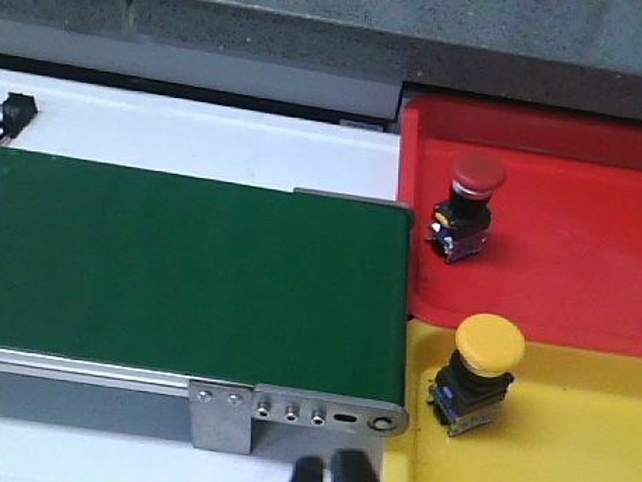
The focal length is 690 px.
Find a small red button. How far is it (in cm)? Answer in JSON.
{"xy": [478, 171], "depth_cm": 46.2}
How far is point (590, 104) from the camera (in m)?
0.554
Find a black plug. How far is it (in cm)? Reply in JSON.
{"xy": [17, 111], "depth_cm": 55.2}
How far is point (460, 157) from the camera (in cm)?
47.0
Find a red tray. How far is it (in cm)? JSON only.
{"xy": [634, 241], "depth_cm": 54.7}
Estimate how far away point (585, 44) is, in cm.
54.9
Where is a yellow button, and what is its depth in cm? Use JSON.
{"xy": [488, 339], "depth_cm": 37.4}
